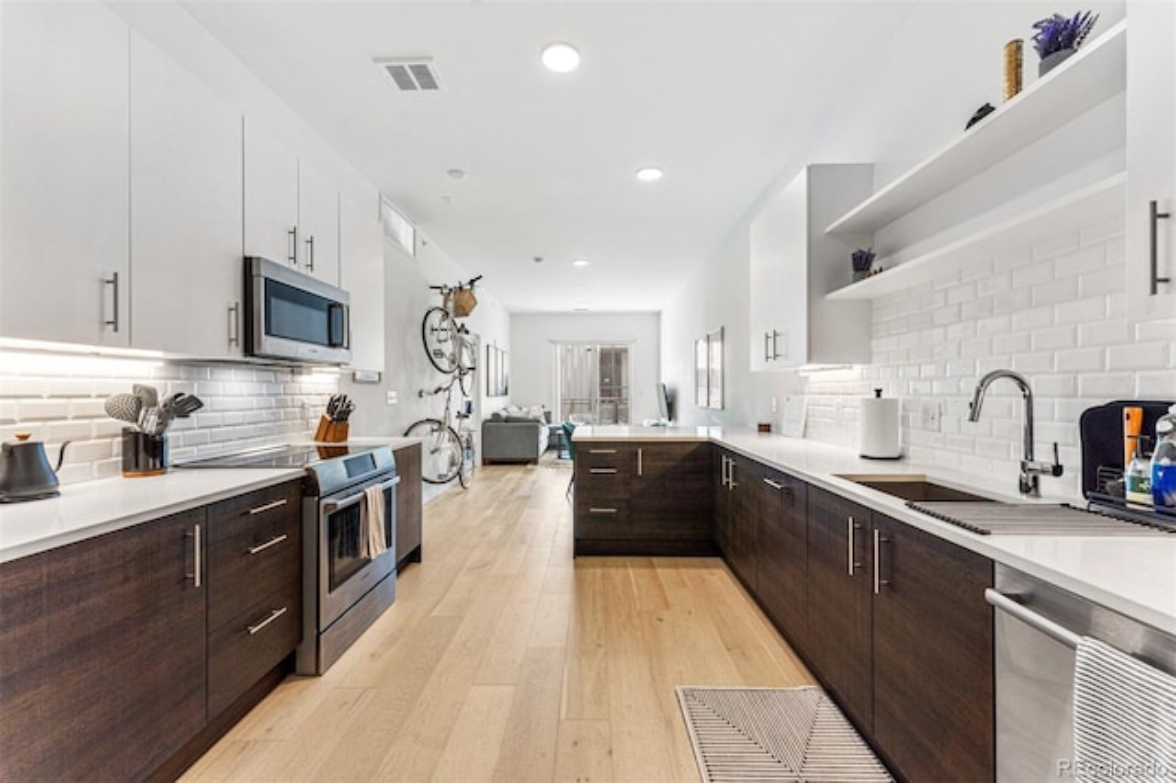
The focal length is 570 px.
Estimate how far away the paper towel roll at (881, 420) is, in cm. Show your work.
Edges: (880, 388), (878, 460)
True size ~ 31.8 cm
Size in the image = sqrt((880 - 878)**2 + (460 - 388)**2) = 72 px
Depth = focal length * true size / size in the image = 570 * 31.8 / 72 = 251.8 cm
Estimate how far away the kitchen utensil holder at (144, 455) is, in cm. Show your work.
Edges: (135, 427), (135, 477)
True size ~ 18.2 cm
Size in the image = 477 - 427 = 50 px
Depth = focal length * true size / size in the image = 570 * 18.2 / 50 = 207.5 cm
